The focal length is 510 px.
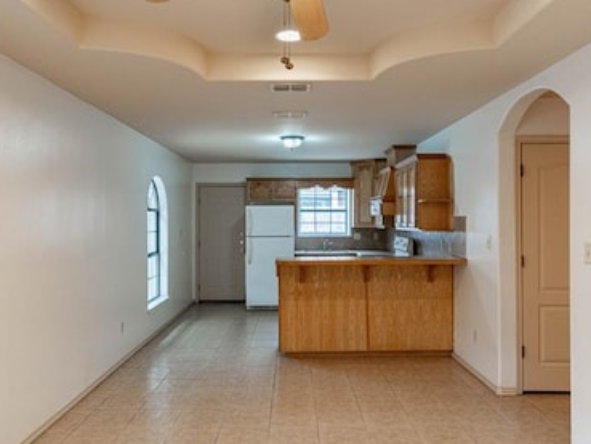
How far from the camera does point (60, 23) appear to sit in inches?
99.9

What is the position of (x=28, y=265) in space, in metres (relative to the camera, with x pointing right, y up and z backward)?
(-1.63, -0.26, -3.12)

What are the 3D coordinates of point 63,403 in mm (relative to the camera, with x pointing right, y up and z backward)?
(-1629, -1267, -3599)

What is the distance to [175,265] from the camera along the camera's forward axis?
7.17 metres

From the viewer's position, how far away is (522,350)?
3993mm

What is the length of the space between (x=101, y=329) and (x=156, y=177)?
2433 millimetres

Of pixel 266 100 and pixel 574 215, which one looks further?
pixel 266 100

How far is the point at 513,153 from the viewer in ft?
12.9

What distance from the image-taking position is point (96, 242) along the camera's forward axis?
424 centimetres

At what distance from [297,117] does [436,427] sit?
109 inches

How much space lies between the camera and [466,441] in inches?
125

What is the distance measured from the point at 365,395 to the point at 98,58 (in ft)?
10.0

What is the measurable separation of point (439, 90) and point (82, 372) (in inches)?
135

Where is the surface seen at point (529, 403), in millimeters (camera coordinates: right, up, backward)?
(1747, -1351, -3821)

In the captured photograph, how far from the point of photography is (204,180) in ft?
27.6

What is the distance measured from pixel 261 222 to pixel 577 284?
5363 mm

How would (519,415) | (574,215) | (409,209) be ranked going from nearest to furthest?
(574,215) < (519,415) < (409,209)

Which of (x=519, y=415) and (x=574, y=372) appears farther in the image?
(x=519, y=415)

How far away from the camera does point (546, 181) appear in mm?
3934

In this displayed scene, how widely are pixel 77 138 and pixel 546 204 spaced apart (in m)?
3.64

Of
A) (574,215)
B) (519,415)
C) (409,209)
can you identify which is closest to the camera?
(574,215)

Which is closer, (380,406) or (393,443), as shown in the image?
(393,443)

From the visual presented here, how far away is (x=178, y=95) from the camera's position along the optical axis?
3.79 meters
